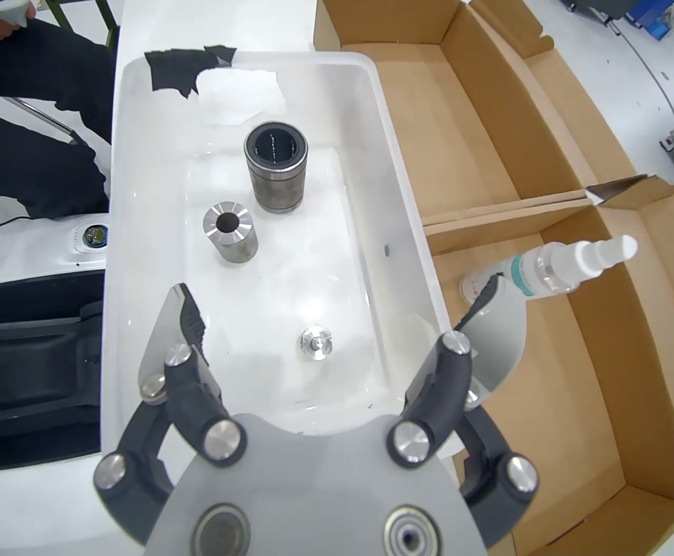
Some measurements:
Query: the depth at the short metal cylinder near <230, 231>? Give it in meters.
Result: 0.210 meters.
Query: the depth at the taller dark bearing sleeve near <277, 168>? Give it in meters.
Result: 0.195 meters.
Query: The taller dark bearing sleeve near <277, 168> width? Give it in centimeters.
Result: 4.7 centimeters.
